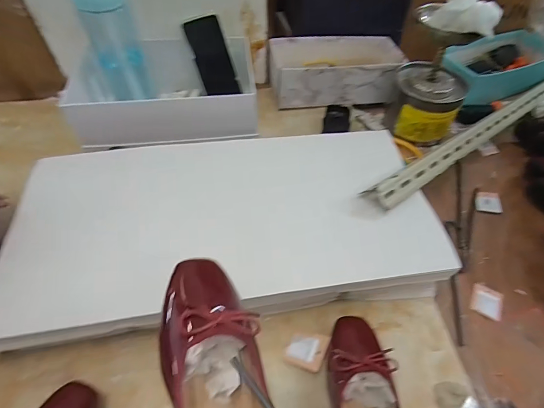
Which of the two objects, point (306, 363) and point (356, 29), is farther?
point (356, 29)

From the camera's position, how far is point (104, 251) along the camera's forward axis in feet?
1.517

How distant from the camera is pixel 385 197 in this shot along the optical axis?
442mm

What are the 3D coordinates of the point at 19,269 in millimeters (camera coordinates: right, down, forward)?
(-288, 75, 412)

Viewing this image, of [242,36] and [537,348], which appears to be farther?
[242,36]

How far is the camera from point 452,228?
1.828 ft

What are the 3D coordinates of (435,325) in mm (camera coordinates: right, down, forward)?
(221, 163, 445)

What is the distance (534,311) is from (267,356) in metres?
0.389

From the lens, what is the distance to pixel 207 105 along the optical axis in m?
0.626

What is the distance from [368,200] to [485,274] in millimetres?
241

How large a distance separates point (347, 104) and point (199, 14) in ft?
1.071

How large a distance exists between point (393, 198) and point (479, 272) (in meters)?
0.209

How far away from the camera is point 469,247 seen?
53.7 cm

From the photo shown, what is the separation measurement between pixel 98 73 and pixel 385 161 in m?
0.536

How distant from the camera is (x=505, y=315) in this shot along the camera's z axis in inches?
18.36

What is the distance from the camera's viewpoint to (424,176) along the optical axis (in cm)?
48.7

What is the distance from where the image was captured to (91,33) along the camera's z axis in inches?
22.82

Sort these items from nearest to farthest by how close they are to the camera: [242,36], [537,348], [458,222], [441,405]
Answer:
1. [441,405]
2. [537,348]
3. [458,222]
4. [242,36]

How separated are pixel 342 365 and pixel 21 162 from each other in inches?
25.41

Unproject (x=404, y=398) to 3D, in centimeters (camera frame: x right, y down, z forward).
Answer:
(15.7, 23.0, 39.4)

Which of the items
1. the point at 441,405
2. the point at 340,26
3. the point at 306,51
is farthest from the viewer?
the point at 340,26

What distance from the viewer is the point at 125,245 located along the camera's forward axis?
1.562 ft
